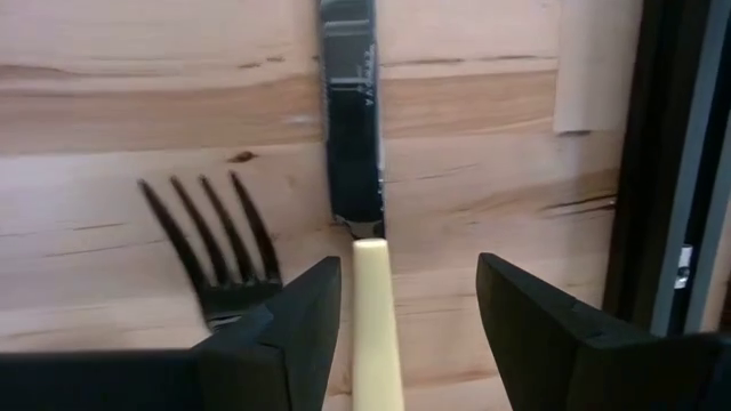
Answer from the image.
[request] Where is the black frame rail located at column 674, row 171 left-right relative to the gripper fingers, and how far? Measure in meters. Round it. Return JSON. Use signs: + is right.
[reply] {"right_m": 0.08}
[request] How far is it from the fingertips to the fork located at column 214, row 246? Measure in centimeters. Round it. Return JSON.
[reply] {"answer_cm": 6}
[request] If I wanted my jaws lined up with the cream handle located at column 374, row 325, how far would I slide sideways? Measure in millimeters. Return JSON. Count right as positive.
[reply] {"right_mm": -10}
